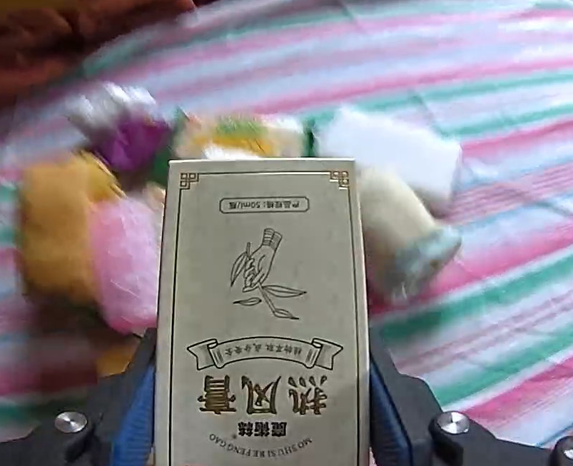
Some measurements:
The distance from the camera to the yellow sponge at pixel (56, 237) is 195 millimeters.
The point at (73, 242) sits 200 millimeters from the camera.
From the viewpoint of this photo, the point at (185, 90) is 365 millimeters away.
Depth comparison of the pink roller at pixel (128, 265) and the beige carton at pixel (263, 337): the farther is the pink roller.
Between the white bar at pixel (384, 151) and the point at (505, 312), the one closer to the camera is the point at (505, 312).
